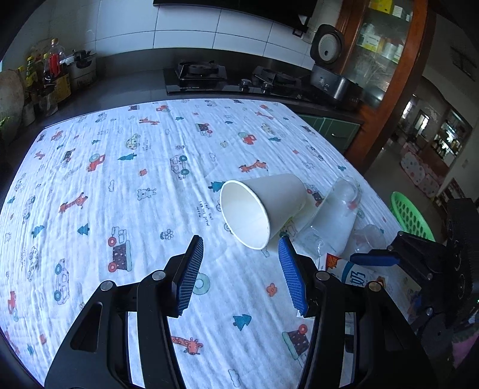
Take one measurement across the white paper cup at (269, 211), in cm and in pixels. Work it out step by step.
Actual size ≈ 9.1 cm
Edges: (223, 217), (301, 208)
Size in pixels = √((301 − 223)² + (217 − 208)²) = 79 px
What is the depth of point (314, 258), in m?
0.201
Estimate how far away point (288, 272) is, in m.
0.094
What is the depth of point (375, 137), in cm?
90.6
